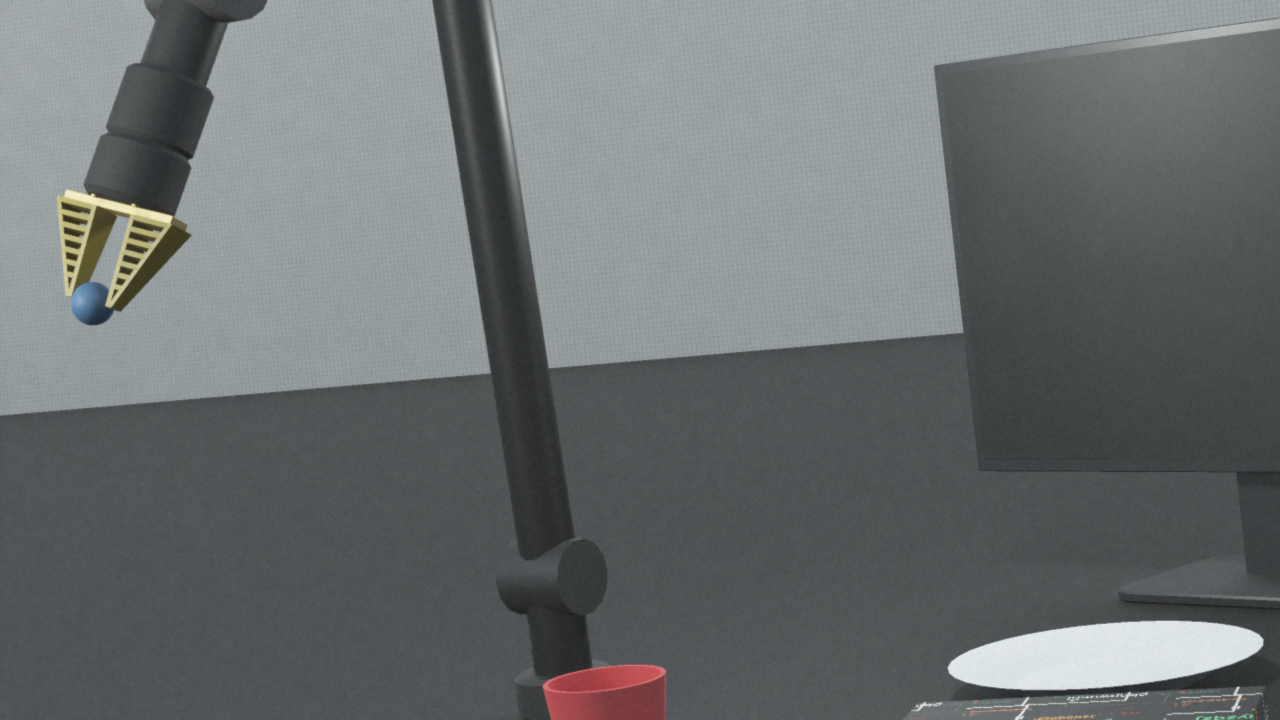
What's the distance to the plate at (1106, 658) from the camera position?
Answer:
The camera is separated from the plate at (1106, 658) by 2.08 meters.
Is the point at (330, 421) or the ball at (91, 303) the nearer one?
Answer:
Comparing the point at (330, 421) and the ball at (91, 303), the smaller distance from the camera belongs to the ball at (91, 303).
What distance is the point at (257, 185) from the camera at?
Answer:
Relative to the camera, the point at (257, 185) sits at a depth of 5.99 meters.
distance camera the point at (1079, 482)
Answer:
The distance from the camera to the point at (1079, 482) is 3.08 meters.
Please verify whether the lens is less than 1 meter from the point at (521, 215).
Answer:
No.
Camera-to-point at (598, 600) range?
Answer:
The distance between the lens and the point at (598, 600) is 2.12 meters.
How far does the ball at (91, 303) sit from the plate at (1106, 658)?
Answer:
Going straight from the plate at (1106, 658) to the ball at (91, 303) covers 0.82 meters.
